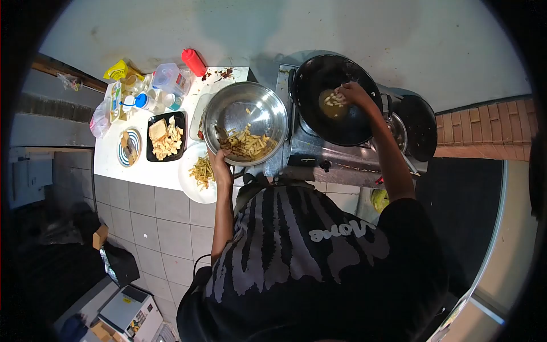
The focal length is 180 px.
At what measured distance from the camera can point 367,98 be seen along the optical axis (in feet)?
1.244

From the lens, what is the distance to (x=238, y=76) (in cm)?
68.4

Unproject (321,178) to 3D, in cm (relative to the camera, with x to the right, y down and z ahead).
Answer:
(19.1, 1.0, 71.7)

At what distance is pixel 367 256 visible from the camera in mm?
188

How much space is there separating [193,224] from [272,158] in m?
1.202

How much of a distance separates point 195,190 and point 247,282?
59.3 cm

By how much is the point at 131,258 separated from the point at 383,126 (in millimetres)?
2568

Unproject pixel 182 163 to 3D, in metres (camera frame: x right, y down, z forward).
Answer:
(-0.407, -0.056, 0.683)

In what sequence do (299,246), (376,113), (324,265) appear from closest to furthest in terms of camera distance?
(324,265) < (299,246) < (376,113)

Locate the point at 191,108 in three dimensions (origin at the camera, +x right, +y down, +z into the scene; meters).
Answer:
(-0.386, -0.312, 0.693)

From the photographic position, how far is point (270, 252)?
24.8 cm

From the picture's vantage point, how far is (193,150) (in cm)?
68.9

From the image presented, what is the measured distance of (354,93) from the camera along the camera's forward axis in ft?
1.280

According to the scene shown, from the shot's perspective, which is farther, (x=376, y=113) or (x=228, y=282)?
(x=376, y=113)

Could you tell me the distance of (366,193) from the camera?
4.657 feet

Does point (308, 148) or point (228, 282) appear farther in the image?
point (308, 148)

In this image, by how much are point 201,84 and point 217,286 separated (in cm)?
79.7

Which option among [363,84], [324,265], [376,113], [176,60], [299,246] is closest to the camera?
[324,265]

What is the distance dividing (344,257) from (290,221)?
0.410ft

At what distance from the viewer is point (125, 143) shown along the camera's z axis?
0.658 metres

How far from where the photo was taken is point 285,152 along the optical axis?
2.295ft

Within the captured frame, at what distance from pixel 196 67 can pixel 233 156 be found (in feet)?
1.606

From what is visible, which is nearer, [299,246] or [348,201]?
[299,246]
